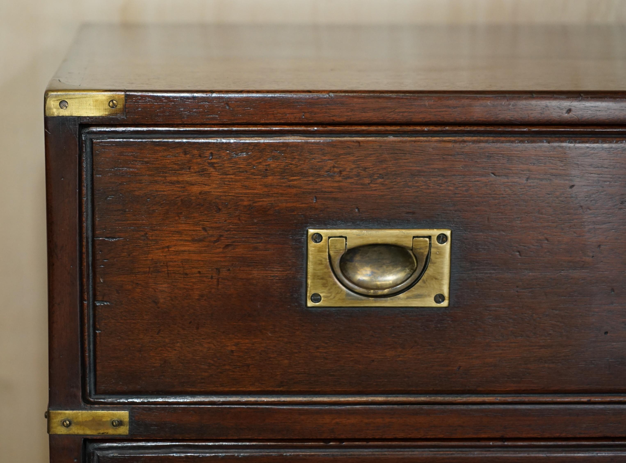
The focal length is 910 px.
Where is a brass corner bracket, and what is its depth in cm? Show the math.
Pixel: (87, 422)
Edge pixels: (47, 421), (128, 423)
Span in the image = √((128 − 47)² + (423 − 421)²) = 81 px
Real span ≈ 5.1 cm
Distance from the camera = focal length × real span ÷ span in the image = 910 × 5.1 ÷ 81 = 57.3 cm
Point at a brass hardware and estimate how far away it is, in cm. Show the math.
Pixel: (378, 268)
Edge pixels: (307, 269), (449, 266)
Span in the image = √((449 − 307)² + (269 − 266)²) = 142 px
Real span ≈ 9.0 cm
Distance from the camera = focal length × real span ÷ span in the image = 910 × 9.0 ÷ 142 = 57.7 cm
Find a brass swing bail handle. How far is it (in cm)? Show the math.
Pixel: (378, 265)
Edge pixels: (330, 265), (425, 264)
Span in the image = √((425 − 330)² + (265 − 264)²) = 95 px
Real span ≈ 6.0 cm
Distance from the camera = focal length × real span ÷ span in the image = 910 × 6.0 ÷ 95 = 57.5 cm
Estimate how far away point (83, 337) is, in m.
0.576
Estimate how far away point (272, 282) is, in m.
0.574
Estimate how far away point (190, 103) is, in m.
0.553
